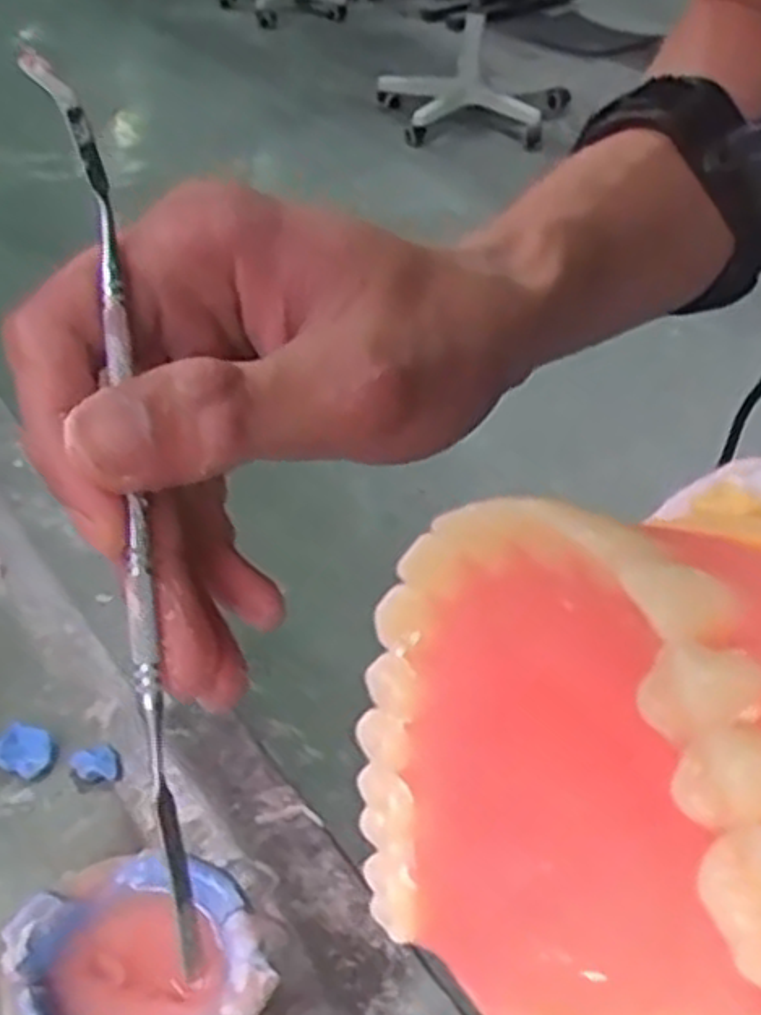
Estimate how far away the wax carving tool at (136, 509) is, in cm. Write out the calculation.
Edge pixels: (23, 50), (196, 974)
True size across the view ≈ 18.2 cm
Size in the image = sqrt((196 - 23)^2 + (974 - 50)^2) = 940 px
Focal length ≈ 1040 px
Depth = focal length * true size / size in the image = 1040 * 18.2 / 940 = 20.1 cm
